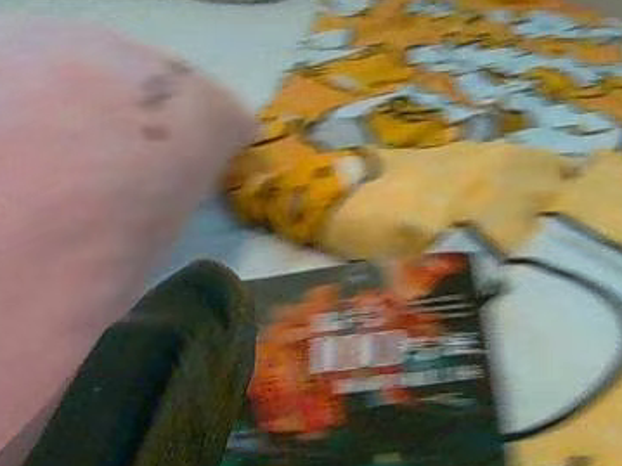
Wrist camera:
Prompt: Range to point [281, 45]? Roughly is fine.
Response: The camera is 35 inches from point [281, 45].

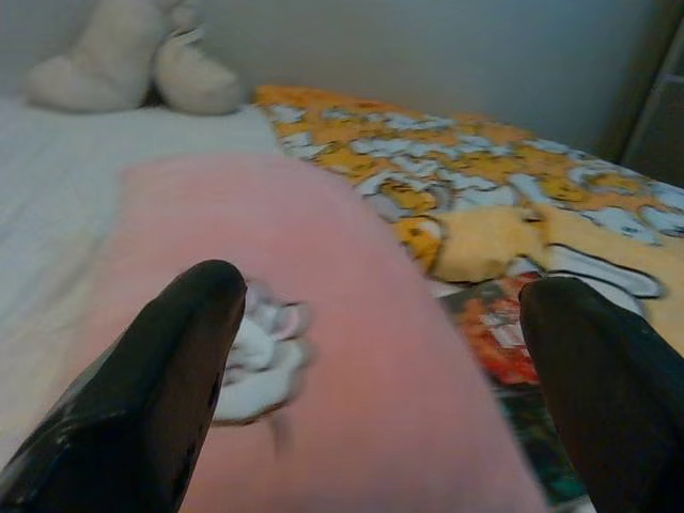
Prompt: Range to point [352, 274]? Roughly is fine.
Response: The camera is 10 inches from point [352, 274].

